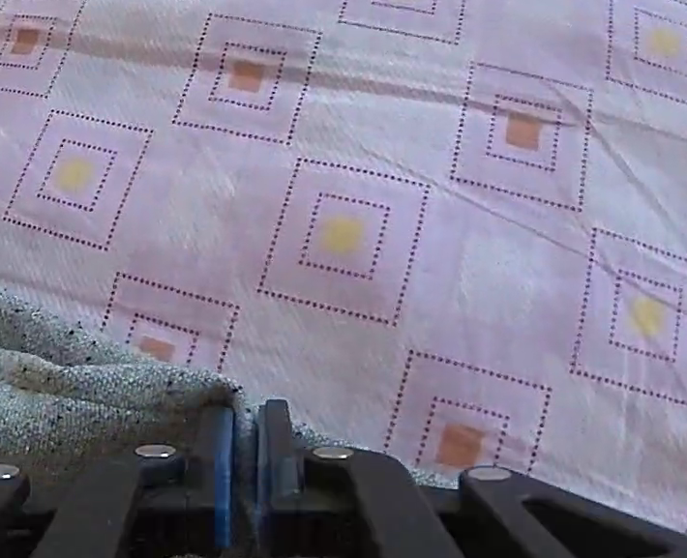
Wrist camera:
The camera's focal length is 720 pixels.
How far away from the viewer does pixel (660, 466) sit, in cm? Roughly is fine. About 16 cm.
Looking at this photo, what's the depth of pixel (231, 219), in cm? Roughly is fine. About 19 cm.
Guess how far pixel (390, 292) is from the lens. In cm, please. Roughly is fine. About 18 cm.
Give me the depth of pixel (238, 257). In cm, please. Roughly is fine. About 19 cm.
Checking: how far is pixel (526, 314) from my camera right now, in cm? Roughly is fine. About 18 cm.
